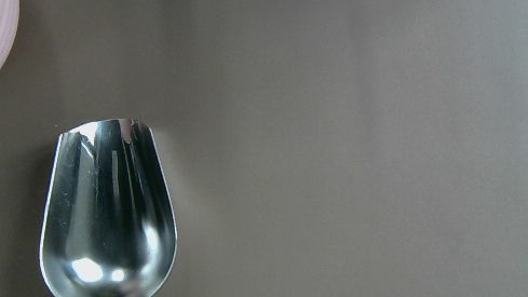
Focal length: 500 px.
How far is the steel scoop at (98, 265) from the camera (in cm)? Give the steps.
Real size ≈ 9.1 cm
Edge pixels: (39, 257), (168, 276)
Apparent size = √((168 − 39)² + (276 − 257)²) = 130 px
Distance from the camera = focal length × real size ÷ apparent size = 500 × 9.1 ÷ 130 = 35.0 cm
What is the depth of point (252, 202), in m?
0.399
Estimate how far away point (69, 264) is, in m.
0.360
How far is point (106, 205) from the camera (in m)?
0.376
